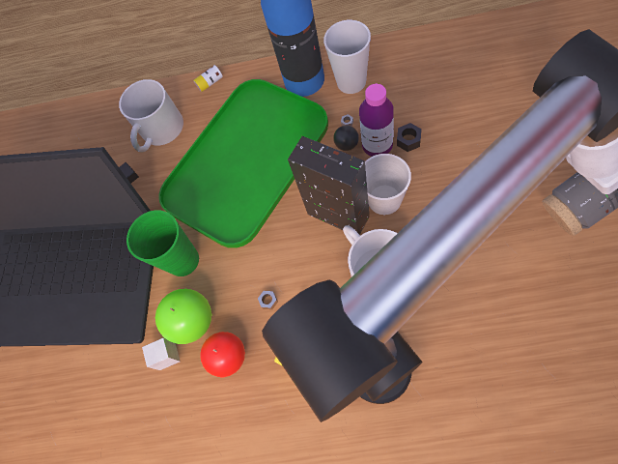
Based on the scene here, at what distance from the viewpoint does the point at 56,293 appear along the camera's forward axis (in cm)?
80.1

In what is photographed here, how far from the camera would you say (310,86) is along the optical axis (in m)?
0.87

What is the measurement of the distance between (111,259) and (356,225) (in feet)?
1.35

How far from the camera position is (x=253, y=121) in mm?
883

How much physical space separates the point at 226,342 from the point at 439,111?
20.47 inches

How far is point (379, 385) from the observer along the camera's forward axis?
1.641 ft

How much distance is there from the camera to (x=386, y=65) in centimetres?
89.0

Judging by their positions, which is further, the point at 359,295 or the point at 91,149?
the point at 91,149

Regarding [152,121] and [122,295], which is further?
[152,121]

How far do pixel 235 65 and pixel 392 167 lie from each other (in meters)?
0.40

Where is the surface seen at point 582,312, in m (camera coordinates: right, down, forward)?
(0.383, 0.113, 0.681)

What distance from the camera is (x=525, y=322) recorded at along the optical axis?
0.69 meters

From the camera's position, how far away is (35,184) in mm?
738

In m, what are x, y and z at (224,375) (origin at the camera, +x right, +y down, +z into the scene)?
(-0.119, 0.202, 0.687)

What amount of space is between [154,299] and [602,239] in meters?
0.69

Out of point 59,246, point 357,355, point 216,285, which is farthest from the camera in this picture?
point 59,246

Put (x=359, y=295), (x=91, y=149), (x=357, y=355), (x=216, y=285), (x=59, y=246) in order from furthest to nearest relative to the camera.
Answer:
(x=59, y=246), (x=216, y=285), (x=91, y=149), (x=359, y=295), (x=357, y=355)

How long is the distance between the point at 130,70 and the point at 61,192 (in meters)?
1.35

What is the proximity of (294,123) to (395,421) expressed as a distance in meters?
0.52

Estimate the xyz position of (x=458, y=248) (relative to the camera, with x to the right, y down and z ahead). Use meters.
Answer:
(0.112, 0.013, 0.366)

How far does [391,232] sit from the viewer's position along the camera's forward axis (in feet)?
2.26

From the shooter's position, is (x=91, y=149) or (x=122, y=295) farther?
(x=122, y=295)

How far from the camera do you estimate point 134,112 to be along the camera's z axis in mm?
890
